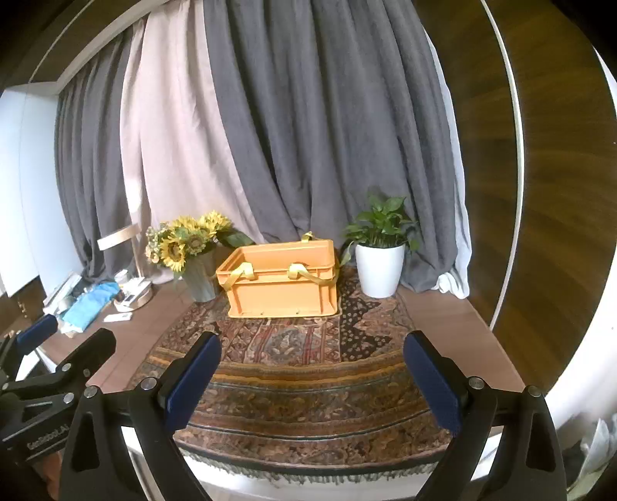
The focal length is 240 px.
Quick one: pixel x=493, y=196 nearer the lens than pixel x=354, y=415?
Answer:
no
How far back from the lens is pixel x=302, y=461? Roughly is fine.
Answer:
around 26 cm
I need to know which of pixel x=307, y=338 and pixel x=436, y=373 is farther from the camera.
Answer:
pixel x=307, y=338
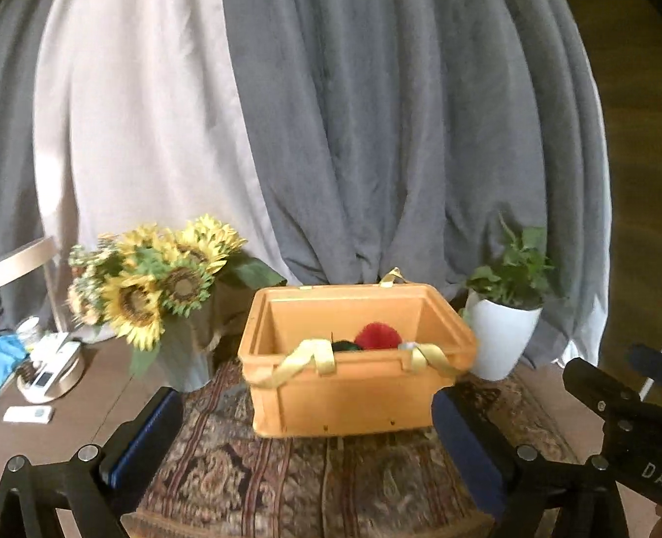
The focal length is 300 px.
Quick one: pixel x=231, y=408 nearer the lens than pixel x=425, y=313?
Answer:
yes
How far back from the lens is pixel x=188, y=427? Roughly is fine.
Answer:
around 36 cm
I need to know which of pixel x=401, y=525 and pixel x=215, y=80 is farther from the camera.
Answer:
pixel x=215, y=80
